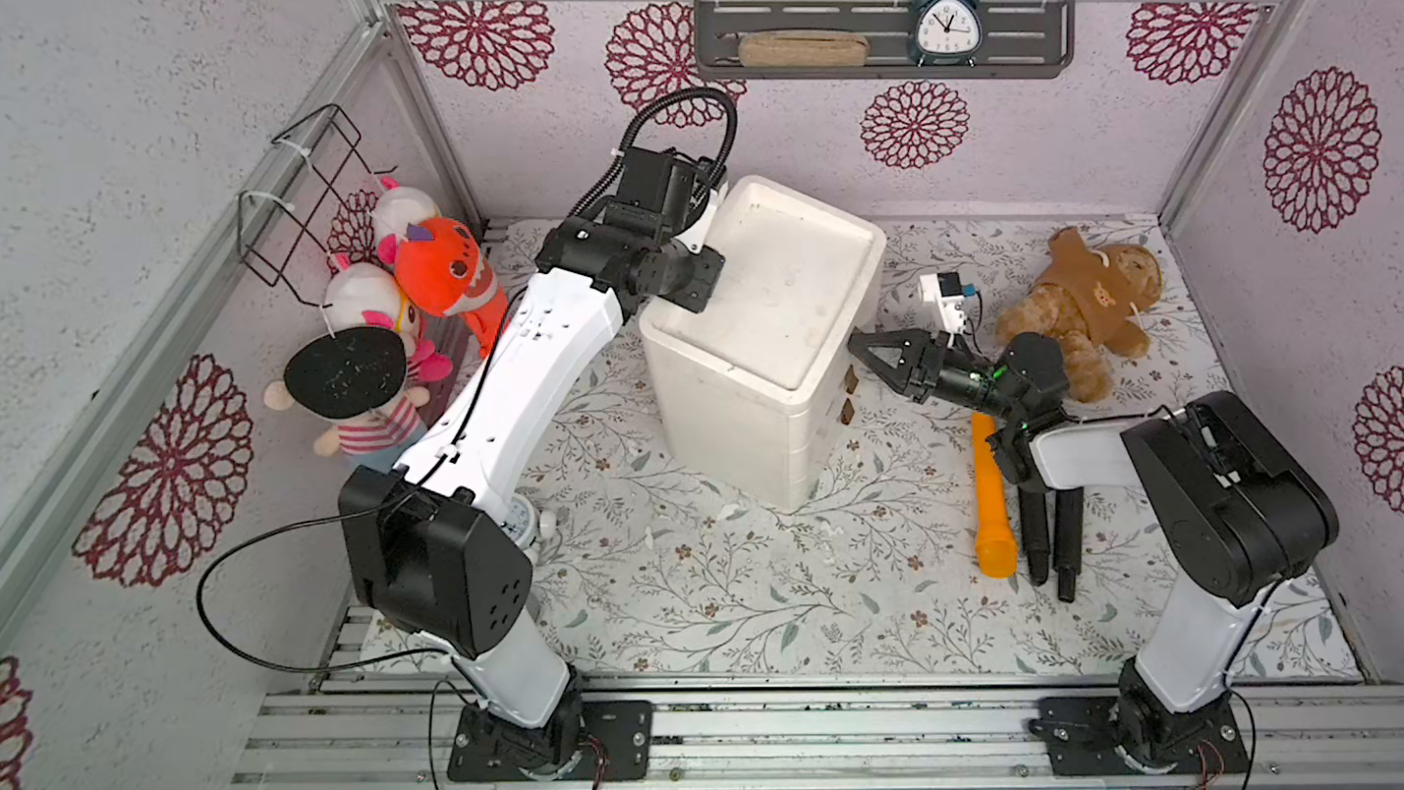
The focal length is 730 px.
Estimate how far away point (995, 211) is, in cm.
128.2
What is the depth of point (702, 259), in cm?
73.2
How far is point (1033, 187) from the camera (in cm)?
125.7
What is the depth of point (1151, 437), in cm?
53.6
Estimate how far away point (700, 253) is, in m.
0.73
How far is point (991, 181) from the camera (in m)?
1.24
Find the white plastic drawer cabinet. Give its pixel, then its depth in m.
(754, 389), 0.737 m
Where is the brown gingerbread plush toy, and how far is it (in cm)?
(1087, 301), 102.4 cm
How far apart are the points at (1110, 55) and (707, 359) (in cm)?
74.7
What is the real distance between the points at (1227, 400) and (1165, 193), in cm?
79.7
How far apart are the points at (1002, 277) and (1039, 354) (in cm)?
46.0
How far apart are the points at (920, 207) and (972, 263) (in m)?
0.15
